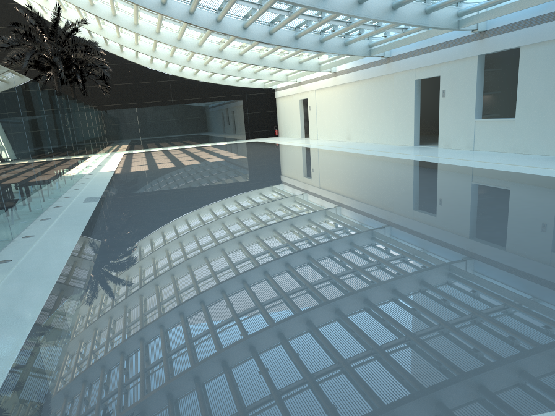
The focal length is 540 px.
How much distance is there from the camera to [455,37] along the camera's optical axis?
17.7 metres

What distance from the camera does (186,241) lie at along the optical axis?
7.39 meters

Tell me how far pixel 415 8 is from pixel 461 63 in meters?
2.76

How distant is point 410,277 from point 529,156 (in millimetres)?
10675

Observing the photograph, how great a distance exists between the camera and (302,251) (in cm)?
630

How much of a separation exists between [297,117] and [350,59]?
11.6 m

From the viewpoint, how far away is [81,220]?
9.87 metres

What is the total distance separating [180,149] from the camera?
112 feet

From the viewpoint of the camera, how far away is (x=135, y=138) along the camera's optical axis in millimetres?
36970

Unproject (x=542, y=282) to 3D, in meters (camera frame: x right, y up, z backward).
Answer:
(2.25, -0.64, -4.59)

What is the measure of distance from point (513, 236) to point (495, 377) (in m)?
3.64

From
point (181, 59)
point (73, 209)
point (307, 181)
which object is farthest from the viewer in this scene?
point (181, 59)

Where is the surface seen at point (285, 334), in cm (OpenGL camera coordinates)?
(6, -92, -387)

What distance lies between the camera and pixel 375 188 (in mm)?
11028

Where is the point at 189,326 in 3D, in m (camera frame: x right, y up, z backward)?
(-0.70, -0.93, -4.16)

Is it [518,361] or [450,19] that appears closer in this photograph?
[518,361]

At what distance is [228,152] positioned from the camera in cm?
2739

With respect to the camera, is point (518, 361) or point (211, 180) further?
point (211, 180)

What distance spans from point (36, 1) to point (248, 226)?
88.7 ft

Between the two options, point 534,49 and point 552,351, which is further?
point 534,49

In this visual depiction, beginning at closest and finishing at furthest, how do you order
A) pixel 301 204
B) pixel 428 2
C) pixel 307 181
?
pixel 301 204 → pixel 307 181 → pixel 428 2

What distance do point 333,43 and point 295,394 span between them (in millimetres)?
19866

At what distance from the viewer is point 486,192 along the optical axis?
9458 mm
